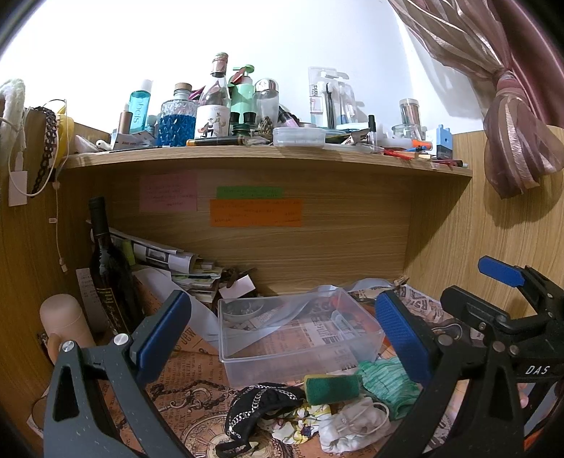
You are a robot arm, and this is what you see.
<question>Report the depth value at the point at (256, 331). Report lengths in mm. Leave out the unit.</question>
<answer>411</answer>
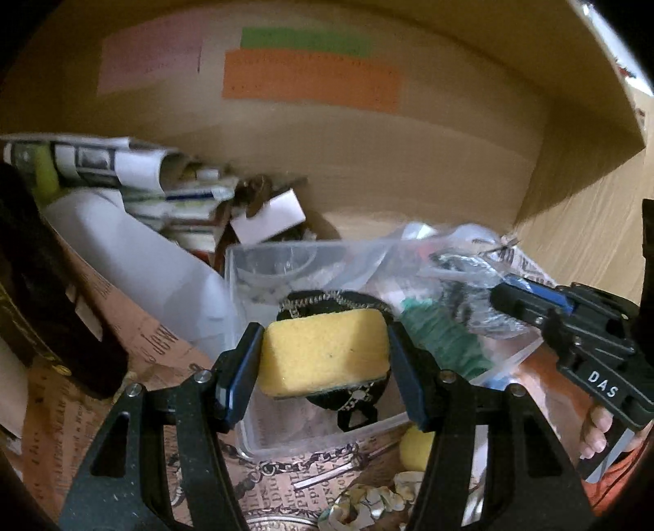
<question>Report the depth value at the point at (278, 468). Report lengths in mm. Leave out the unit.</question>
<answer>131</answer>
